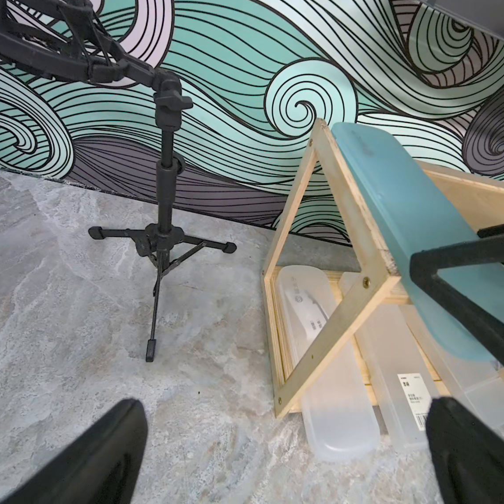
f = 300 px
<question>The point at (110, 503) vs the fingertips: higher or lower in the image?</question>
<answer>Lower</answer>
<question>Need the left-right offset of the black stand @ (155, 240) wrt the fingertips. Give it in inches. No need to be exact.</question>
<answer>left: 6</answer>
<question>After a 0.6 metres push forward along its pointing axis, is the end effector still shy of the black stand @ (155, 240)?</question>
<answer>Nope</answer>
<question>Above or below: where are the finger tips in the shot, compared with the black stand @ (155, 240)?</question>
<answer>Below</answer>
